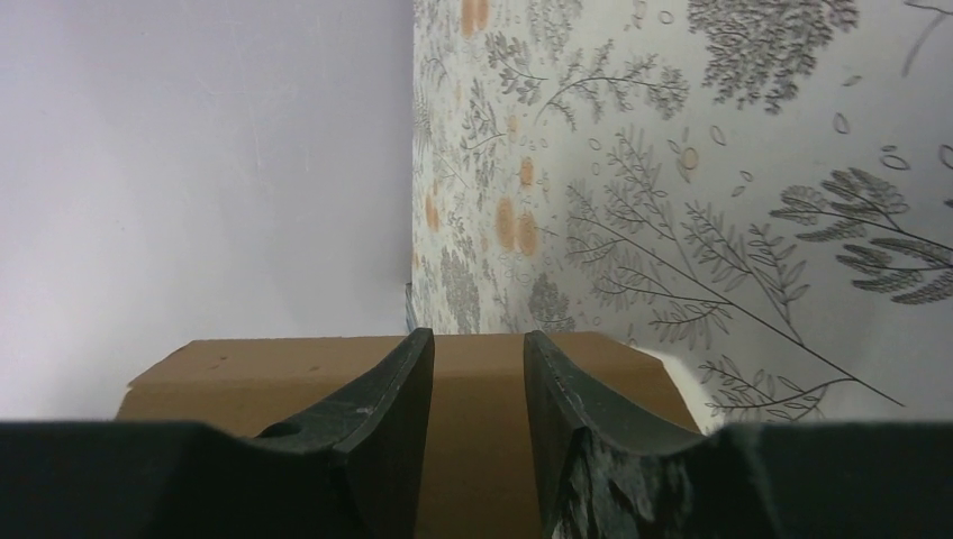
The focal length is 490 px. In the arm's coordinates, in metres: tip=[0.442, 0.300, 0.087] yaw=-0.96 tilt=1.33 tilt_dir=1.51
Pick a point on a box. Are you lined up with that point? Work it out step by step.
Box: pixel (236, 384)
Spot straight below the gripper: (694, 310)
Error right in the picture ≈ -0.042 m
Error up in the picture ≈ -0.025 m
Picture right, in the arm's axes = (cos(yaw), sin(yaw)) = (cos(-0.96), sin(-0.96)) = (0.574, -0.819)
Picture up, in the arm's axes = (-sin(yaw), cos(yaw)) = (0.819, 0.574)
Move = error right × picture right + error up × picture up = -0.042 × (0.574, -0.819) + (-0.025) × (0.819, 0.574) = (-0.045, 0.020) m
Goal = tip + move = (0.442, 0.300) + (-0.045, 0.020) = (0.397, 0.320) m
Length of the move = √((-0.045)² + 0.020²) = 0.049 m
Lined up (within 0.02 m)? 0.049 ≥ 0.02, so no
